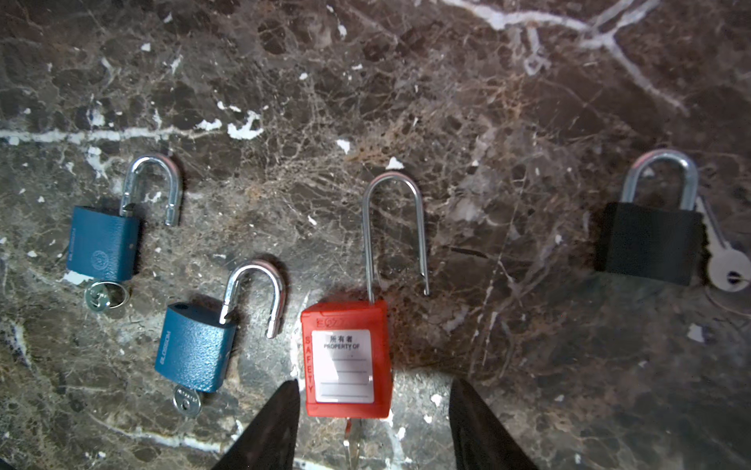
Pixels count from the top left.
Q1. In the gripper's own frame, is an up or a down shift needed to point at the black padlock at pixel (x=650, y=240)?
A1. Go up.

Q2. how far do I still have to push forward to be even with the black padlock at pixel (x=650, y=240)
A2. Around 3.2 centimeters forward.

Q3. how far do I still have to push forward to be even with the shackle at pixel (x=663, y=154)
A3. Around 4.8 centimeters forward.

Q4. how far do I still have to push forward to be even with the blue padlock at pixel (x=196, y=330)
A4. Around 4.2 centimeters forward.

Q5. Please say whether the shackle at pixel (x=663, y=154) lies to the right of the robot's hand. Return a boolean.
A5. True

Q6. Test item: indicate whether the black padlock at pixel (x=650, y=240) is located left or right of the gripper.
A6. Right for the black padlock at pixel (x=650, y=240).

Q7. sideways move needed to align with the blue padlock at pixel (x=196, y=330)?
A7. It comes to 9.0 centimeters to the left.

